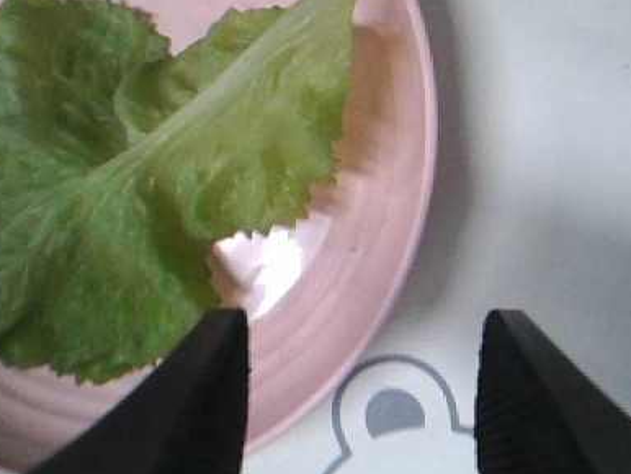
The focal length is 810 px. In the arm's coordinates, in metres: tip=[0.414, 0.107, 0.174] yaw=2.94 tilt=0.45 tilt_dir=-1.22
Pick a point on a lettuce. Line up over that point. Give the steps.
Lettuce: pixel (61, 167)
Going straight down, the gripper lands at: (453, 282)
Gap right in the image: about -0.106 m
Gap up in the image: about 0.029 m
Image right, in the arm's axes = (cos(yaw), sin(yaw)) = (cos(2.94), sin(2.94)) = (-0.980, 0.200)
Image up, in the arm's axes = (-sin(yaw), cos(yaw)) = (-0.200, -0.980)
Move = gap right * image right + gap up * image up = -0.106 * (-0.980, 0.200) + 0.029 * (-0.200, -0.980) = (0.098, -0.050) m
New position = tip + move = (0.414, 0.107) + (0.098, -0.050) = (0.512, 0.057) m
Length of the move = sqrt(0.098^2 + (-0.050)^2) = 0.110 m
Lined up to begin with (within 0.02 m)? 0.110 >= 0.02, so no
